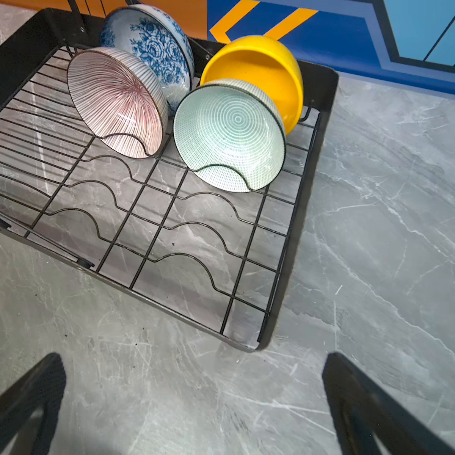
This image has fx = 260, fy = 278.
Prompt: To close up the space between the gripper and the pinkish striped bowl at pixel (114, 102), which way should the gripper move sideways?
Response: left

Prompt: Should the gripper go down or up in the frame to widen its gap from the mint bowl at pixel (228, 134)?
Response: down

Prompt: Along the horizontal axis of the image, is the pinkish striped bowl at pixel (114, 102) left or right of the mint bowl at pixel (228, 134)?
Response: left

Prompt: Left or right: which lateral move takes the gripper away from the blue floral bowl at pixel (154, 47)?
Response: right

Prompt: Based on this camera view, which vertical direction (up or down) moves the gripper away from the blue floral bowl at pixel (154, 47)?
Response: down

